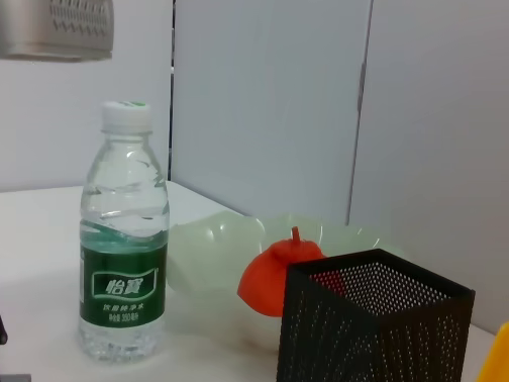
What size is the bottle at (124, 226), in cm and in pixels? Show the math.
Actual span ≈ 17.8 cm
Edge pixels: (123, 361), (125, 102)
Span in pixels = √((125 − 123)² + (361 − 102)²) = 259 px
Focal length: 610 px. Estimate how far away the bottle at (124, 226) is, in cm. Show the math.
Depth = focal length × actual span ÷ span in pixels = 610 × 17.8 ÷ 259 = 41.9 cm
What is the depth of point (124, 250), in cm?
40.7
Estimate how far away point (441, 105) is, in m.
0.541
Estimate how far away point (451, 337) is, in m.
0.312
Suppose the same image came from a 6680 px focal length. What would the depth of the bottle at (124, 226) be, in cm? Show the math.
Depth = focal length × actual span ÷ span in pixels = 6680 × 17.8 ÷ 259 = 459.1 cm
